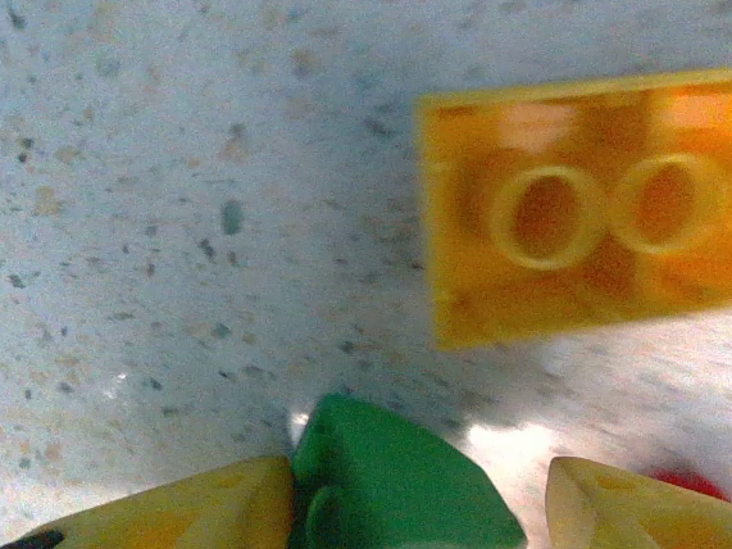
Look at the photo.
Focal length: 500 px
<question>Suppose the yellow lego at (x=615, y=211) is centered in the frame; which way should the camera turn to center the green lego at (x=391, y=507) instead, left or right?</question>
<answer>left</answer>
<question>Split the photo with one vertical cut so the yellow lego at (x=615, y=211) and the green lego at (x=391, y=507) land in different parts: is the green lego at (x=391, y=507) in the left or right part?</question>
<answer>left</answer>
